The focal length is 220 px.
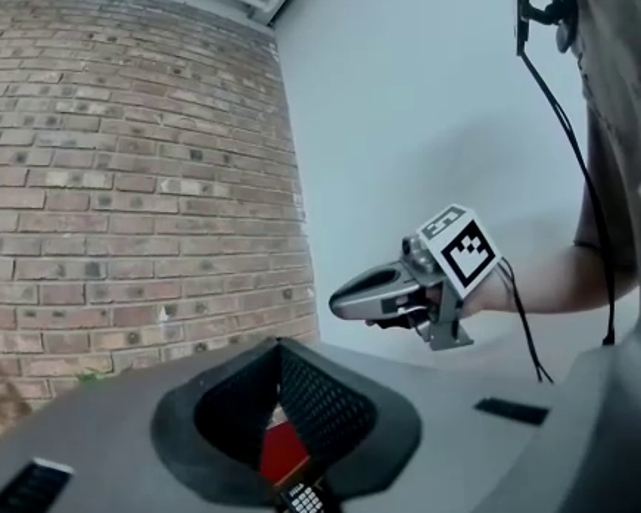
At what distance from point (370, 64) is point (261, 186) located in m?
0.58

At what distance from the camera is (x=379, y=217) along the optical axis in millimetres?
666

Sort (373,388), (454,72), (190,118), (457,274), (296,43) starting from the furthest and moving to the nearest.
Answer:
(296,43), (190,118), (454,72), (457,274), (373,388)

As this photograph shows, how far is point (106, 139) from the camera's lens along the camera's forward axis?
0.38 m

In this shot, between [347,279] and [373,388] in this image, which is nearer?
[373,388]

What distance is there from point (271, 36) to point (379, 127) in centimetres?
103.1

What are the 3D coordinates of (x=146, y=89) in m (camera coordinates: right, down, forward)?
(-0.548, -0.546, 0.457)

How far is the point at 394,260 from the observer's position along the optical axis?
645 mm

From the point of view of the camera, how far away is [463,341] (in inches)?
10.84

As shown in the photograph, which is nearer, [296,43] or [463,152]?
[463,152]

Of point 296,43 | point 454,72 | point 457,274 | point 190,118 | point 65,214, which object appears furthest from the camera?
point 296,43

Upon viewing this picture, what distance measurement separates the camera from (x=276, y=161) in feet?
2.64

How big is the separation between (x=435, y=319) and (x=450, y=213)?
0.12m

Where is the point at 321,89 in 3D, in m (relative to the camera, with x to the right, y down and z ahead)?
(0.033, -0.671, 0.759)

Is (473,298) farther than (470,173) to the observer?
No

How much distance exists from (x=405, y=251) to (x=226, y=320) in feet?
1.74

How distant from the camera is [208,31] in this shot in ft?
2.06

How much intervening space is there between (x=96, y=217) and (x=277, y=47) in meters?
1.27

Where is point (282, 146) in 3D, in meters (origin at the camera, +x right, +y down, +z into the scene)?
(-0.147, -0.454, 0.836)

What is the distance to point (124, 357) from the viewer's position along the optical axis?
0.40m

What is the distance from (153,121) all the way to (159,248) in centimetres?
40.8

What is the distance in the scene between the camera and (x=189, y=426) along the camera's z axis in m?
0.04

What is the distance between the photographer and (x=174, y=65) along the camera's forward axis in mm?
523
